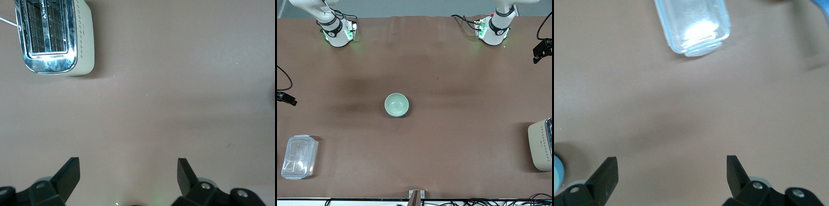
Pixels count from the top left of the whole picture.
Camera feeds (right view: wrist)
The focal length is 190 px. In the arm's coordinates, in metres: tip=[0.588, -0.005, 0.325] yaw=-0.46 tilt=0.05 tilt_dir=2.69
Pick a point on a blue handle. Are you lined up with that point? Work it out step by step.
Blue handle: at (826, 3)
Going straight down, the gripper lands at: (685, 100)
Gap right in the picture: about 0.286 m
Gap up in the picture: about 0.206 m
Picture right, in the arm's axes = (cos(yaw), sin(yaw)) = (cos(-0.46), sin(-0.46)) = (0.896, -0.444)
Picture up, in the arm's axes = (-sin(yaw), cos(yaw)) = (0.444, 0.896)
Move = gap right * picture right + gap up * picture up = 0.286 * (0.896, -0.444) + 0.206 * (0.444, 0.896) = (0.348, 0.058) m
Target = tip + move = (0.588, -0.005) + (0.348, 0.058) = (0.936, 0.053) m
Distance to move = sqrt(0.348^2 + 0.058^2) = 0.353 m
Lined up (within 0.02 m)? 0.353 >= 0.02, so no
